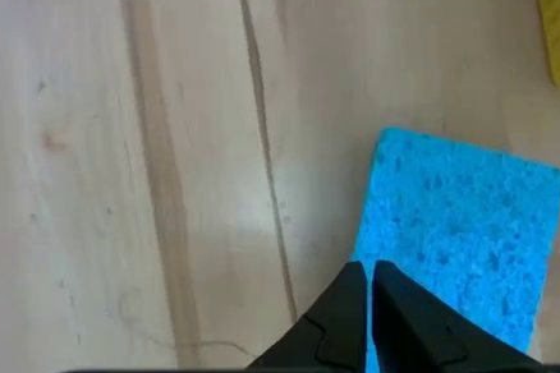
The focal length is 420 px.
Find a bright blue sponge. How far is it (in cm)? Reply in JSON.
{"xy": [462, 206], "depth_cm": 13.4}
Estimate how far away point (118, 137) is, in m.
0.153
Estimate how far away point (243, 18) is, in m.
0.151
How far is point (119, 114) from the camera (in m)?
0.152
